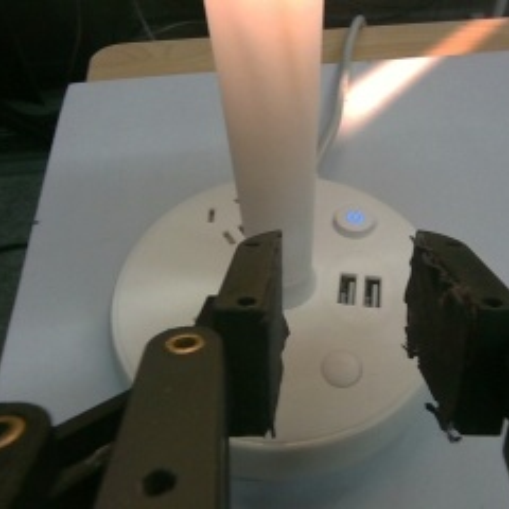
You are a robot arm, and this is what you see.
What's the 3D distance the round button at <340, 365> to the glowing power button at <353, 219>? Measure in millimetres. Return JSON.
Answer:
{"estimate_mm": 61}
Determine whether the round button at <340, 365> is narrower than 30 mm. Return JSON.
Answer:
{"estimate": true}
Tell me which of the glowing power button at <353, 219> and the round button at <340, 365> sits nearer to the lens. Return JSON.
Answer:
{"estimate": "round button"}
